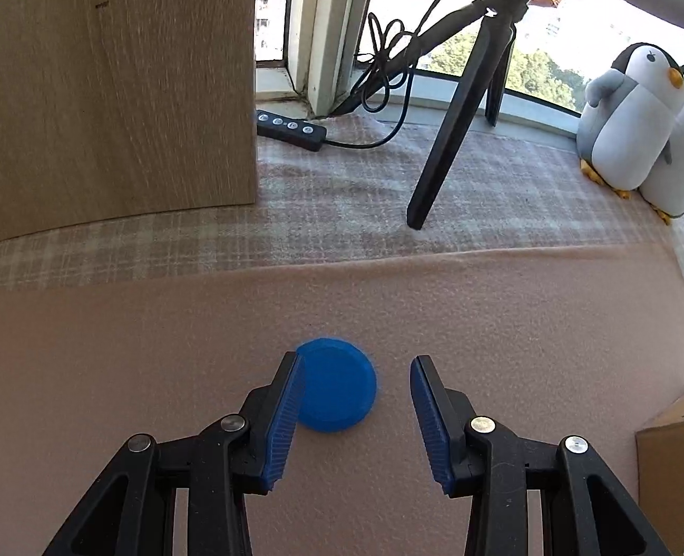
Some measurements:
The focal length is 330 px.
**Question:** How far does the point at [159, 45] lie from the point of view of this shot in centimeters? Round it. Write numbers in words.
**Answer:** eleven centimetres

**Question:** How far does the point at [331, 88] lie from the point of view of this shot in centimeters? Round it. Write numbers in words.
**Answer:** twenty-four centimetres

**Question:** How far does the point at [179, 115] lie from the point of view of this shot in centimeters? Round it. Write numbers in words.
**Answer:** fifteen centimetres

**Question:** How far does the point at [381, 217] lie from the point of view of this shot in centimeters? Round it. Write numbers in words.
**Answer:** twenty-three centimetres

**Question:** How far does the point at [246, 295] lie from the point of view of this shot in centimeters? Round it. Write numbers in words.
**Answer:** nineteen centimetres

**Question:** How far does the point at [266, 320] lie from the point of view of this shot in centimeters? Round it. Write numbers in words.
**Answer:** eighteen centimetres

